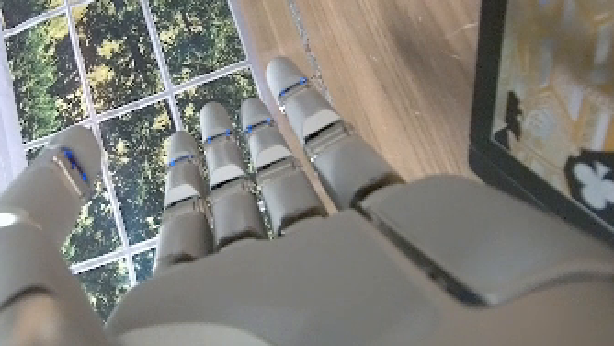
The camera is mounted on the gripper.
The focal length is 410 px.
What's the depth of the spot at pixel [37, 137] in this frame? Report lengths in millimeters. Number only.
590

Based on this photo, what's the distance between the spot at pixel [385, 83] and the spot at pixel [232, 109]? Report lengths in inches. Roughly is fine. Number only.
16

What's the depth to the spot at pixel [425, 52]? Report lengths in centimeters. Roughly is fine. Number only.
20

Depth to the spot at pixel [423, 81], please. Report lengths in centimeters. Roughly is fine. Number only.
21

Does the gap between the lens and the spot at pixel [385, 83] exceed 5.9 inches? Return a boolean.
True

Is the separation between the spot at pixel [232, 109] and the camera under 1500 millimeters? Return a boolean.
True

